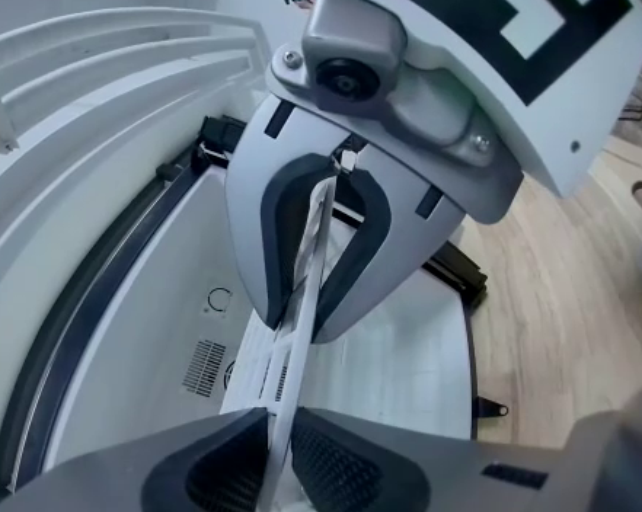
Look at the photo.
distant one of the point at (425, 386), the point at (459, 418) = point at (425, 386)
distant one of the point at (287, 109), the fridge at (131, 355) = fridge at (131, 355)
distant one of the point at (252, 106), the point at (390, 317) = point at (252, 106)
